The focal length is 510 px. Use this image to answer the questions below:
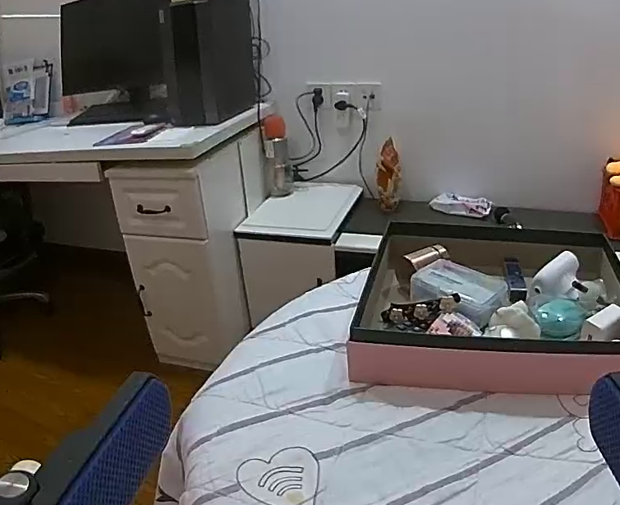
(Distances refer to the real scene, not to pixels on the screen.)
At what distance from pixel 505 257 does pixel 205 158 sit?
913 millimetres

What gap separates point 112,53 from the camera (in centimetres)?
161.0

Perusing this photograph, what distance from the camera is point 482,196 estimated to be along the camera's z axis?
1598mm

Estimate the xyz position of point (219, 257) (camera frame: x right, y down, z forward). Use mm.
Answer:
(-258, 14, 1426)

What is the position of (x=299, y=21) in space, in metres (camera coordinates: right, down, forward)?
(-0.050, -0.748, 1.534)

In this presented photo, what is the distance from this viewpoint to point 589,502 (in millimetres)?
296

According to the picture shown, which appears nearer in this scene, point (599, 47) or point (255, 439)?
point (255, 439)

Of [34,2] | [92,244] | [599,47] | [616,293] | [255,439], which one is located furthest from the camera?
[92,244]

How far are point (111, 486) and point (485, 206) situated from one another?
5.121 feet

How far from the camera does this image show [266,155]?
1.626 metres

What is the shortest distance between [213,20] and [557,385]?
131.1 centimetres

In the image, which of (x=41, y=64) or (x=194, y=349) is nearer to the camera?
(x=194, y=349)

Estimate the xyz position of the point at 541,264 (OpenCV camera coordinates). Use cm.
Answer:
(29.1, 1.7, 59.2)

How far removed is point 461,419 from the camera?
40.0 centimetres

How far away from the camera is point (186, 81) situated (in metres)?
1.377

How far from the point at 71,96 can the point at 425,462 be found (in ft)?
6.767

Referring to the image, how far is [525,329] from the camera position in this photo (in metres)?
0.436

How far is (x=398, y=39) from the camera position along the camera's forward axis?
4.804ft

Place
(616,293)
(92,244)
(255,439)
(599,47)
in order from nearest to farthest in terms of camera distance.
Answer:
(255,439)
(616,293)
(599,47)
(92,244)

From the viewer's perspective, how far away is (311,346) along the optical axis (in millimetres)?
507

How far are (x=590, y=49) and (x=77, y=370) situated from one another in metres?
1.980

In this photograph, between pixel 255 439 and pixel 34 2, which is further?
pixel 34 2

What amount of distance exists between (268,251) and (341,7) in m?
0.797
